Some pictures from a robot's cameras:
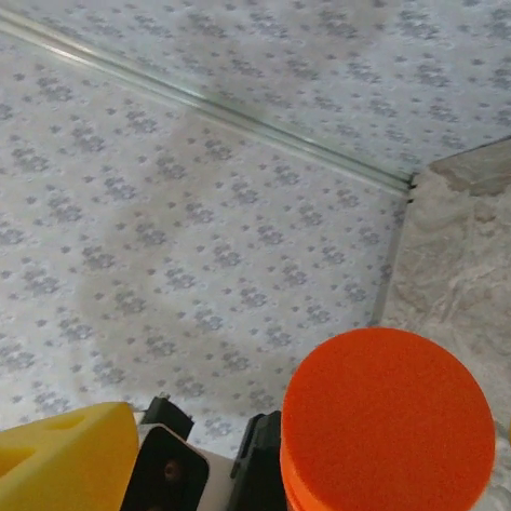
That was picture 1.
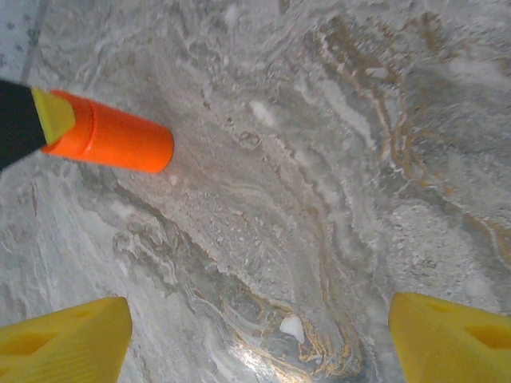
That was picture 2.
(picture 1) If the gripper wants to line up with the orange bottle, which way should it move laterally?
Right
